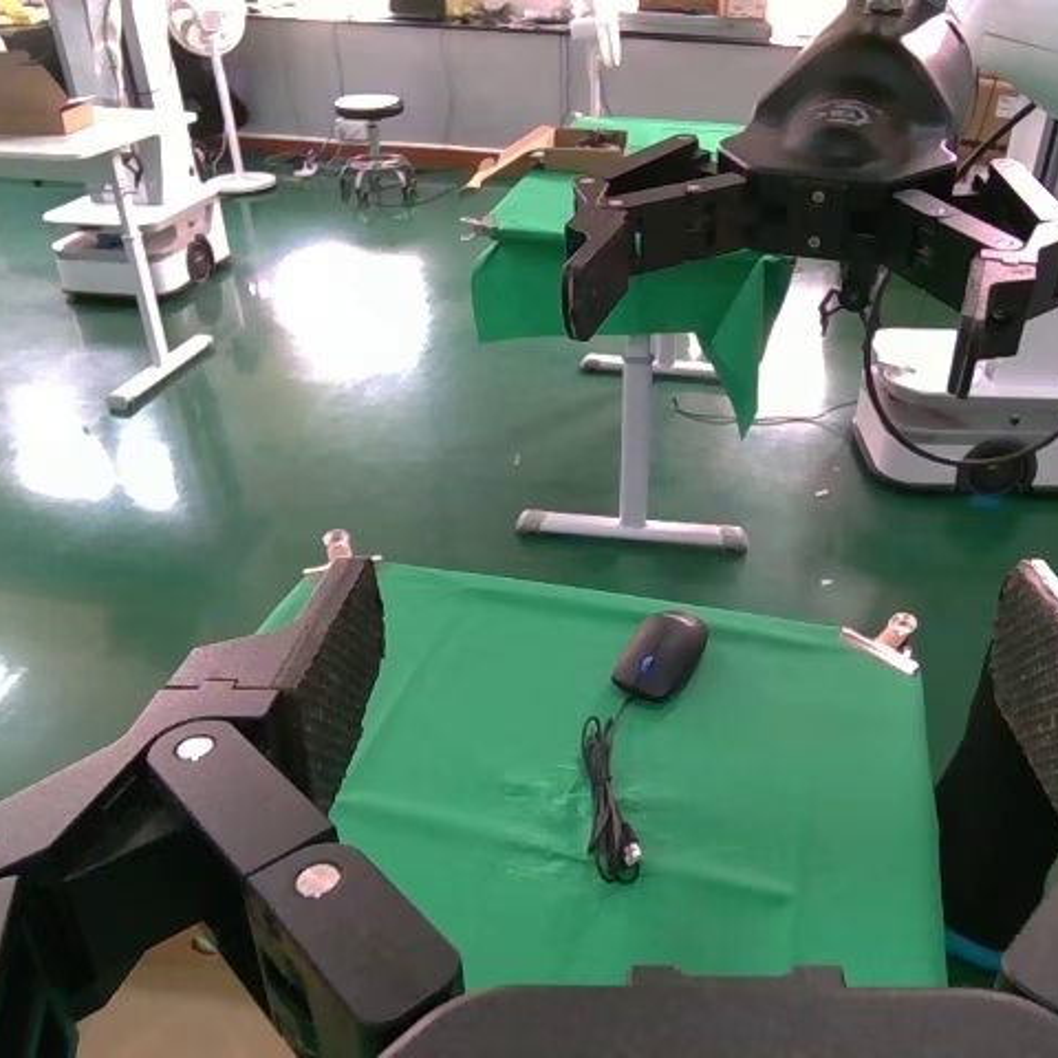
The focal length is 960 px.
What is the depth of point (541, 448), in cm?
243.7
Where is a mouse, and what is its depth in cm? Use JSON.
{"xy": [662, 653], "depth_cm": 80.3}
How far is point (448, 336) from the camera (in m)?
2.995
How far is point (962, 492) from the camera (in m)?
2.328
